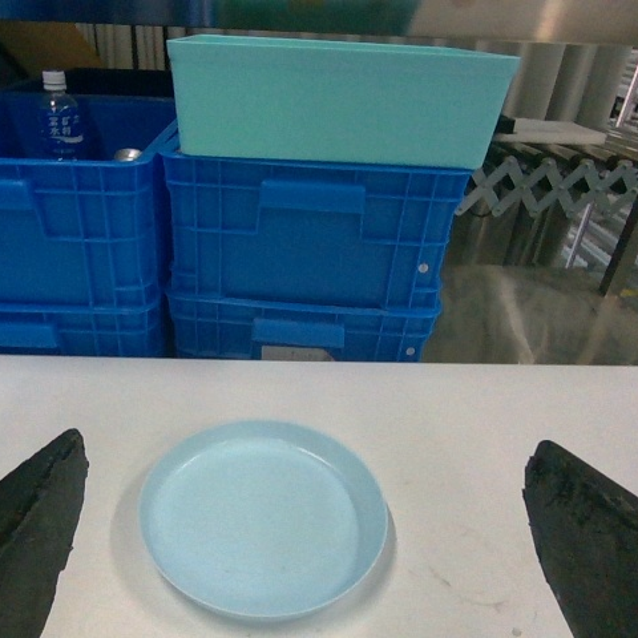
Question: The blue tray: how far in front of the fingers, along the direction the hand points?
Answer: 20.5 centimeters.

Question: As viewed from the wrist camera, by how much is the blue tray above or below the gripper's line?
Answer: Down 25.7 centimeters.

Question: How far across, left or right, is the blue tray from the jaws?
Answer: Left 0.3 centimeters.

